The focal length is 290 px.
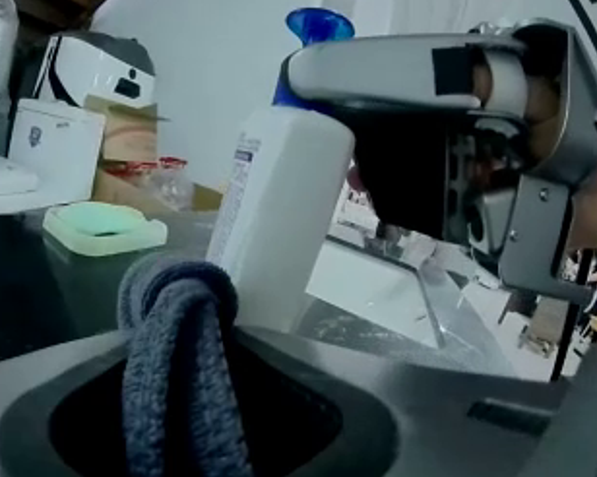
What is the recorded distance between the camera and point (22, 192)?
556 mm

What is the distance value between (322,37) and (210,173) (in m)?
1.281

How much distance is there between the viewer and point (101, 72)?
90.9cm

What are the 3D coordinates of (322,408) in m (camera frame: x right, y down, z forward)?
(0.009, 0.047, 0.082)

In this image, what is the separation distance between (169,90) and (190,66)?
174 millimetres

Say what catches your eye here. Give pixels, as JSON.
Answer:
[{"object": "cloth", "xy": [185, 359]}]

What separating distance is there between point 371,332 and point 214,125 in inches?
49.27

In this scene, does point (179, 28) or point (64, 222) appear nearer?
point (64, 222)

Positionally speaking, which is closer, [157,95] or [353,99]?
[353,99]

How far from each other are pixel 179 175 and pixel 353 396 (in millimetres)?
1300

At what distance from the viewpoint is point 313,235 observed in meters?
0.132

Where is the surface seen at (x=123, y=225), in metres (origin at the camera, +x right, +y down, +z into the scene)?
(-0.175, -0.008, 0.261)

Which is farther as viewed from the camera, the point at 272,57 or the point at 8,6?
the point at 272,57

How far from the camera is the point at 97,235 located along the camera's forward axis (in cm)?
21.5

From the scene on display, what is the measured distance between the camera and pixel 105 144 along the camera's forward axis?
33.54 inches

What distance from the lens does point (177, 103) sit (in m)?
1.300

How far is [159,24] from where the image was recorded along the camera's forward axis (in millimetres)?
1258

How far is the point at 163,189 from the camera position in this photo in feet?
3.764
